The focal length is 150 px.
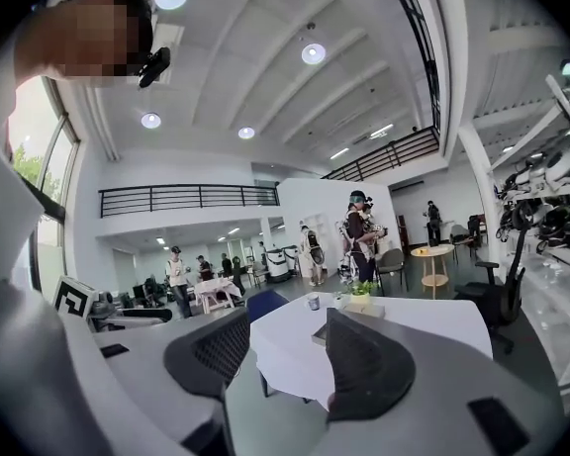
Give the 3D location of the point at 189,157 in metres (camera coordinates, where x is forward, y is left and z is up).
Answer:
(4.475, 3.298, 2.469)

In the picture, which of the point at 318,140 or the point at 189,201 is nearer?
the point at 189,201

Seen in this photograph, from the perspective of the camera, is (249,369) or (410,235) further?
(410,235)

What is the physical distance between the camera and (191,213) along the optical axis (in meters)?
4.11

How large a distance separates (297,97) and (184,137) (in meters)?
4.30

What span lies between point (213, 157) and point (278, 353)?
6021mm

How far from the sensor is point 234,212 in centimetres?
488.0

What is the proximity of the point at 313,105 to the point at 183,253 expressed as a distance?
8.65m

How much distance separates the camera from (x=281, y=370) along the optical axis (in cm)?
54.7

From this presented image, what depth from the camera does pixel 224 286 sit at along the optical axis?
2256 mm

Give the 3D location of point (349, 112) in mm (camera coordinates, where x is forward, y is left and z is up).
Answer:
(5266, -2732, 4996)

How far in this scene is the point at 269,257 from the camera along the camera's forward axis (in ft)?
15.12

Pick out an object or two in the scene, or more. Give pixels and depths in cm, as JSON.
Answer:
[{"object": "box", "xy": [320, 335], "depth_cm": 58.8}]

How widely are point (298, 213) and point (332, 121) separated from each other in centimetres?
460.8

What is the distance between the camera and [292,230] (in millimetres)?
5526

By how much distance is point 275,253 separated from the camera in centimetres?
464.4

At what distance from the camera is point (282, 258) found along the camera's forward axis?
4744mm

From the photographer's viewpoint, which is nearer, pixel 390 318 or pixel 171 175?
pixel 390 318
